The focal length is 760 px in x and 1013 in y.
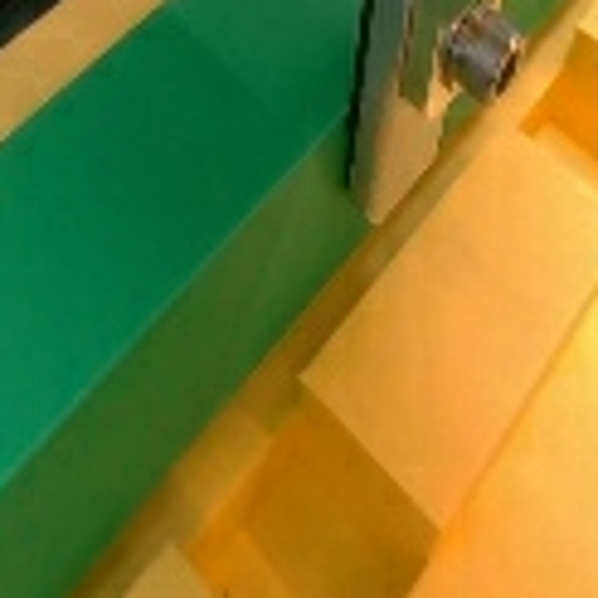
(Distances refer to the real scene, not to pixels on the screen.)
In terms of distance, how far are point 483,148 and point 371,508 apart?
0.065 m

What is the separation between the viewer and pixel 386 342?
15.0 cm

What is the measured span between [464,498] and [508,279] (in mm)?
37

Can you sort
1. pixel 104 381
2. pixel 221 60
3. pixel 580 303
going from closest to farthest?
pixel 104 381, pixel 221 60, pixel 580 303

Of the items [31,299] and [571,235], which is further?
[571,235]

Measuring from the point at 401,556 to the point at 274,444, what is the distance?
1.16 inches

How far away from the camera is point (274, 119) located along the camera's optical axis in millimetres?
121

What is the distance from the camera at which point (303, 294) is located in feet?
0.498

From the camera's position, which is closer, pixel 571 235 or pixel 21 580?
pixel 21 580

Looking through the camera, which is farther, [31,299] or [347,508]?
[347,508]

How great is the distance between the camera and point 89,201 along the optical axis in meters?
0.111

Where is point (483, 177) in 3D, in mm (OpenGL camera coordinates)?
(40, 20, -168)

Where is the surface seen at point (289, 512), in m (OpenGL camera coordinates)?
(-0.002, -0.033, -0.160)

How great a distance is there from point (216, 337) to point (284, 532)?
4.7cm

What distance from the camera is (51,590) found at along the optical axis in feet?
0.400

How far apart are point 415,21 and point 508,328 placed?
2.47 inches

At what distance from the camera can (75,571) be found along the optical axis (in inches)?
4.95

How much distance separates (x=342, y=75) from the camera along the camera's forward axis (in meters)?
0.127

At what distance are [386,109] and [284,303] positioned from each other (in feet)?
0.131

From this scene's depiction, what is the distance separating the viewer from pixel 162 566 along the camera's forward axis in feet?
0.423

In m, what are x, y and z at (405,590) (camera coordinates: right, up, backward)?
(0.021, -0.043, -0.154)

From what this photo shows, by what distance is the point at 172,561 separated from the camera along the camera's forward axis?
0.425ft

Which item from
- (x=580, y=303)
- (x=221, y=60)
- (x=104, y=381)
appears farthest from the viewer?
(x=580, y=303)
